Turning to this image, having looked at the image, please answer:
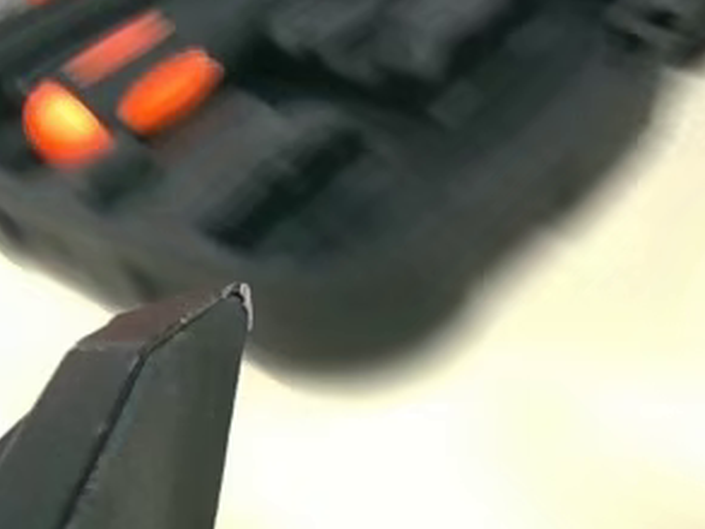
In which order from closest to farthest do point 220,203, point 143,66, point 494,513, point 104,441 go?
1. point 104,441
2. point 494,513
3. point 220,203
4. point 143,66

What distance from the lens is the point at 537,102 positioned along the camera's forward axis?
0.208 meters

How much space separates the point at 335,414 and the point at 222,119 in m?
0.087

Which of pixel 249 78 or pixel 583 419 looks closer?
pixel 583 419

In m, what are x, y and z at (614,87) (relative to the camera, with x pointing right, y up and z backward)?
(0.054, 0.036, -0.190)

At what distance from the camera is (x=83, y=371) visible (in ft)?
0.255

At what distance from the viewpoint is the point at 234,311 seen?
0.349 feet

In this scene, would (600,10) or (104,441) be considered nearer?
(104,441)

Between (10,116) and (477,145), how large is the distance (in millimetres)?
108

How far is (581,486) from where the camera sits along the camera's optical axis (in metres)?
0.137

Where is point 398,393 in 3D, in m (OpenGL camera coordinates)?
(0.008, -0.021, -0.159)

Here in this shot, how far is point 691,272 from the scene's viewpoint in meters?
0.169

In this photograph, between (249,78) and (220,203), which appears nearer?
(220,203)

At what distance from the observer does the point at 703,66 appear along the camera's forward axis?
0.222 meters

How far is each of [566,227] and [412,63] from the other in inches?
2.29

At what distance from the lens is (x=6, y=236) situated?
20.4cm

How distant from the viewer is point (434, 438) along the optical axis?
0.150 m

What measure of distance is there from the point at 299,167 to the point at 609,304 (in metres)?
0.068

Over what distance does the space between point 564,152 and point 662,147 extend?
0.104 feet

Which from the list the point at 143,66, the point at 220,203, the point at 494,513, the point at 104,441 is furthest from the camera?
the point at 143,66

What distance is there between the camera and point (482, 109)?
0.696 ft

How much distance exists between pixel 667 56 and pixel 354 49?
0.075m

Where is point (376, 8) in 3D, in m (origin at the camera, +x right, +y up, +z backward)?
(0.006, 0.064, -0.239)
